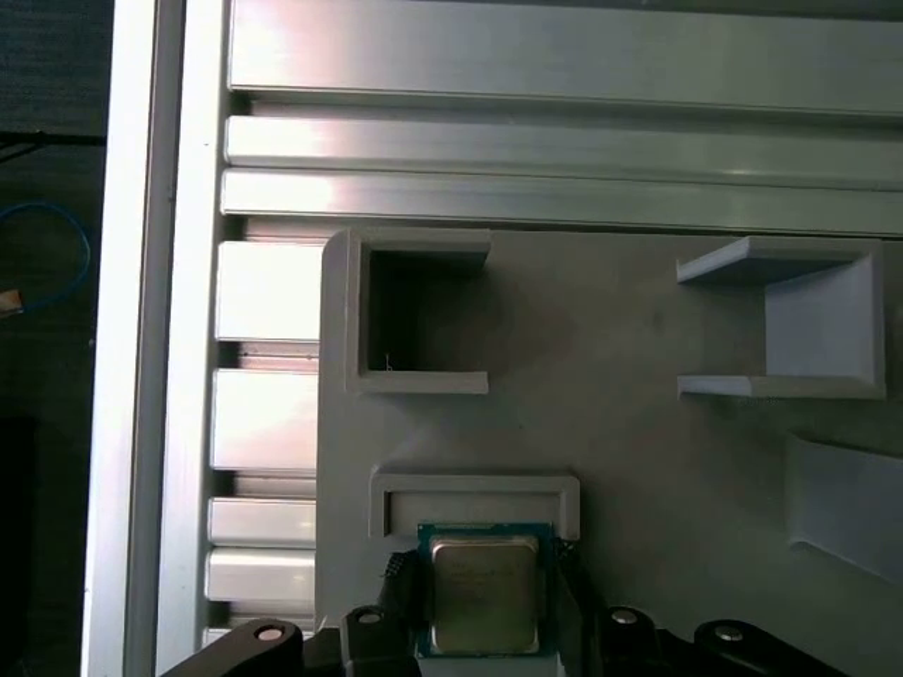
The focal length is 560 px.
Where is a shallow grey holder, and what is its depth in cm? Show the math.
Location: (823, 282)
Endpoints: (781, 239), (781, 397)
Apparent span = 397 - 239 = 158 px
Real span ≈ 3.8 cm
Depth = focal length * real span / apparent span = 560 * 3.8 / 158 = 13.5 cm
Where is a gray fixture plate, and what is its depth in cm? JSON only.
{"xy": [582, 325], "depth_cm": 16.8}
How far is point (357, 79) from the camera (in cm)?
17.6
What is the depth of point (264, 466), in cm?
17.2
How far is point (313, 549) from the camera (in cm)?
17.2
